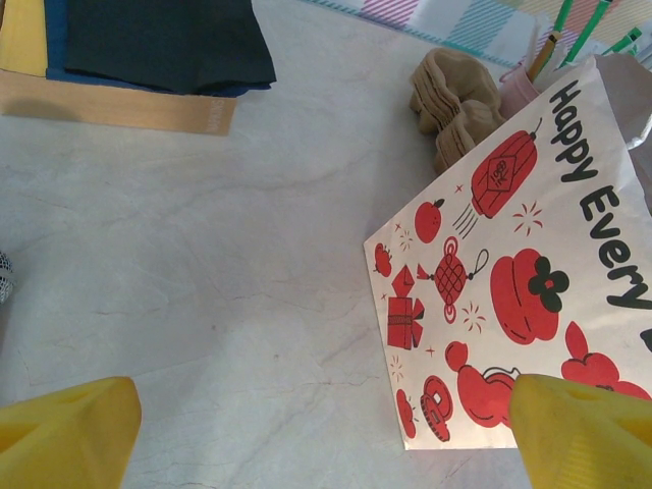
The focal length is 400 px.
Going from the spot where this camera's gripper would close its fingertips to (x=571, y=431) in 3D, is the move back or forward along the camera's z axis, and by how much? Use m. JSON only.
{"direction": "back", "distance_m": 0.020}

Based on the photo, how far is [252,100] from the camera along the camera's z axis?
0.477m

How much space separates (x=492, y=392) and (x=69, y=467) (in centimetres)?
25.6

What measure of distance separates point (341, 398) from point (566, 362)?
0.662 ft

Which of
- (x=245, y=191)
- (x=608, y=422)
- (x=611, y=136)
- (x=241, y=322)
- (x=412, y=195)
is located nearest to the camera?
(x=608, y=422)

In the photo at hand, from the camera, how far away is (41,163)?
35.2 centimetres

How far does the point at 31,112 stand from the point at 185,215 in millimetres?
165

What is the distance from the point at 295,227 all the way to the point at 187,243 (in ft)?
0.366

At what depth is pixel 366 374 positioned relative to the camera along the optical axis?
38.1cm

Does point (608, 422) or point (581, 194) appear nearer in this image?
point (608, 422)

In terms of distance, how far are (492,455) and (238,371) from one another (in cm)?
26.6

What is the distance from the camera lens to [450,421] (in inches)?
11.90

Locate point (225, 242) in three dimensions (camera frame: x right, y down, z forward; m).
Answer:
(-0.091, -0.003, 0.386)

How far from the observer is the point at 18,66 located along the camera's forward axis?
351 millimetres

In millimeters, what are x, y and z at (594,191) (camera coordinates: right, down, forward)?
(140, -28, 203)

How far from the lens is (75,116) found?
0.373m

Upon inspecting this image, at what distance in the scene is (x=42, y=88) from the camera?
0.337 meters

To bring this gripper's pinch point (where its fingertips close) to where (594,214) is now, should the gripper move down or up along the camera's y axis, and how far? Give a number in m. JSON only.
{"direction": "up", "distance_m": 0.051}

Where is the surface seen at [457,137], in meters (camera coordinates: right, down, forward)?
(0.163, -0.129, 0.472)

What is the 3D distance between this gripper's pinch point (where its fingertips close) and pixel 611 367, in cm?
17.3

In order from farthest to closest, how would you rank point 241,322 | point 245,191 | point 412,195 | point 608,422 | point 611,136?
point 412,195 → point 245,191 → point 241,322 → point 611,136 → point 608,422

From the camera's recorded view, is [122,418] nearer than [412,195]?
Yes

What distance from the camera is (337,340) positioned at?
38.4 centimetres

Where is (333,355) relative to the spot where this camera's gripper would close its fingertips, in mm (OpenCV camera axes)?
(12, 68, 284)

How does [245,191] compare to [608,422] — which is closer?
[608,422]

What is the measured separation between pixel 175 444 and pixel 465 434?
215 mm

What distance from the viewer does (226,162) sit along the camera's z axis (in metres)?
0.425
